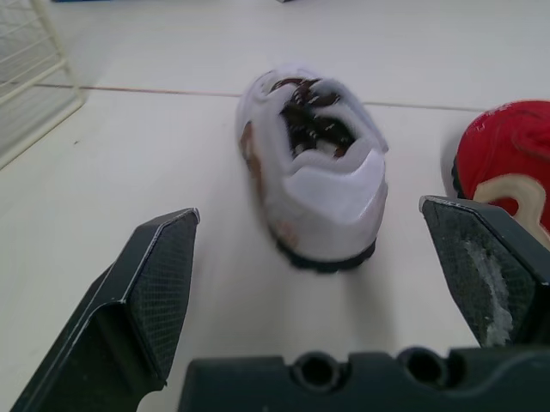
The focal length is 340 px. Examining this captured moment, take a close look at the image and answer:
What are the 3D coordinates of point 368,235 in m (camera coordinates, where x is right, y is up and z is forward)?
(0.039, -0.012, 0.143)

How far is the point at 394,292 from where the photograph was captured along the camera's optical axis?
14.9 cm

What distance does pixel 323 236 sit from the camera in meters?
0.133

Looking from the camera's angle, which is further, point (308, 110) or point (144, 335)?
point (308, 110)

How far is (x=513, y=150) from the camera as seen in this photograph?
155 millimetres

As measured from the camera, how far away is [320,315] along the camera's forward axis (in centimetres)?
14.4

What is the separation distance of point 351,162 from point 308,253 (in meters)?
0.041

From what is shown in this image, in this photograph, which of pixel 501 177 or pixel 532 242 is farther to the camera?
pixel 501 177

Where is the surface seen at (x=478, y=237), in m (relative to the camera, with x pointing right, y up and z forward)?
(0.045, -0.007, 0.074)

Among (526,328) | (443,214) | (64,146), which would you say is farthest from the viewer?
(64,146)

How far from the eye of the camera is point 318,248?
0.451 ft

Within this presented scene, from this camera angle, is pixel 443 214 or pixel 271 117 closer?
pixel 443 214

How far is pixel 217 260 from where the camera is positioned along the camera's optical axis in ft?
0.532

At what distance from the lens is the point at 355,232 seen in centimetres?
13.4

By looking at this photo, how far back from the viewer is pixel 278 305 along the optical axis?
0.483 feet

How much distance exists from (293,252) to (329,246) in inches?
1.24

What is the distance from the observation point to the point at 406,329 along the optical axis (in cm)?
13.8

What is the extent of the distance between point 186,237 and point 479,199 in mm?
132

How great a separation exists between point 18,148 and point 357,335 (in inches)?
9.71

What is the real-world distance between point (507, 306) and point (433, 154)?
16.5 centimetres

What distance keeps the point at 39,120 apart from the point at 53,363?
0.258 metres

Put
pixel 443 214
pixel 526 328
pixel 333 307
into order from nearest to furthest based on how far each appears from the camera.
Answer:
1. pixel 526 328
2. pixel 443 214
3. pixel 333 307

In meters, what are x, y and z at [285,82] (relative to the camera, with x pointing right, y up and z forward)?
(0.005, 0.060, 0.161)
